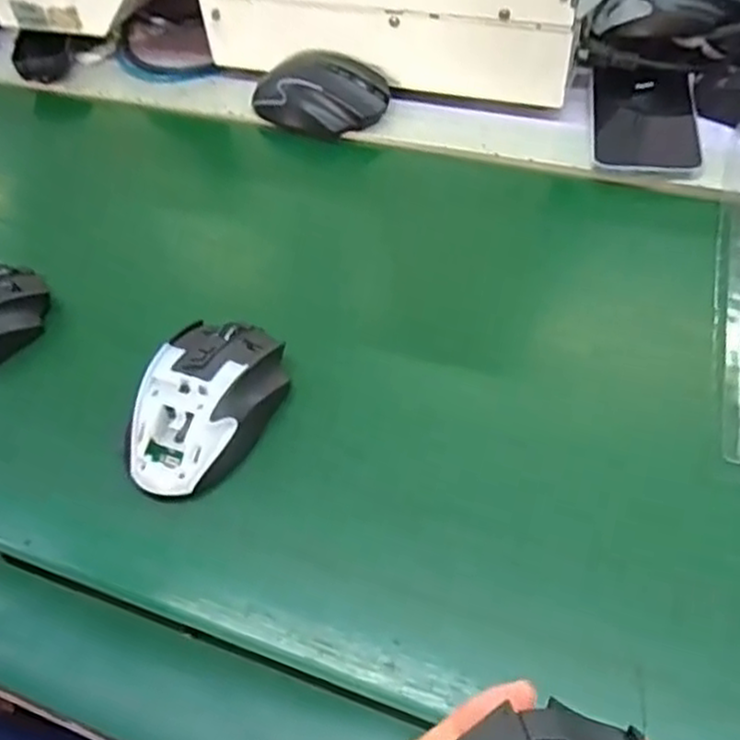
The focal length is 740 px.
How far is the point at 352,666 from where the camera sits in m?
0.334

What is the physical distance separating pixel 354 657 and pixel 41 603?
0.147 m

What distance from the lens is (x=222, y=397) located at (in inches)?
15.72

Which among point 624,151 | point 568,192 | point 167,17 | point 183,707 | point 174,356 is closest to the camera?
point 183,707

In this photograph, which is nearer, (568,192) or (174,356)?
(174,356)

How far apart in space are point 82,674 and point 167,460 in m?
0.114

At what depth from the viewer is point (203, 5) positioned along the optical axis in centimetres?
63.8

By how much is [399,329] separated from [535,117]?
23.6 centimetres

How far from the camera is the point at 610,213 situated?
0.647 metres

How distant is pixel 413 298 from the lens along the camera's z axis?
722mm

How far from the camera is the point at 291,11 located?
62.6 cm

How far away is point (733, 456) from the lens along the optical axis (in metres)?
0.388

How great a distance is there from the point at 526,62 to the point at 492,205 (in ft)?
0.450

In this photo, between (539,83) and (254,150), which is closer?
(539,83)

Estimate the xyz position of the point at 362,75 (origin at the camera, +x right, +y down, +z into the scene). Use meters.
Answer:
(-0.006, -0.242, 0.608)

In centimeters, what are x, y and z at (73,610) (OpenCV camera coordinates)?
(-13.5, 11.0, 33.6)

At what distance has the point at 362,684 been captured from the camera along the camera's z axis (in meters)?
0.331

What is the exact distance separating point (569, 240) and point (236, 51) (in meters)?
0.346

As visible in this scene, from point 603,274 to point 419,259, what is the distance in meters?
0.171

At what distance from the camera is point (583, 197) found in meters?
0.650

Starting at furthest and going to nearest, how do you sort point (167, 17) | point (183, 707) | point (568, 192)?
point (167, 17)
point (568, 192)
point (183, 707)

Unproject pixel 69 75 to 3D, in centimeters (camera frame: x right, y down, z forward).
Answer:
(-29.2, -28.5, 71.6)

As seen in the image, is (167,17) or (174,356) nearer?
(174,356)
